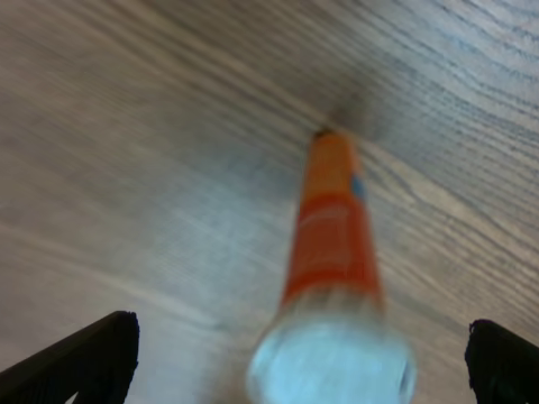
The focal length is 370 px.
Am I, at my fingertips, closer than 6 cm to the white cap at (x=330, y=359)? yes
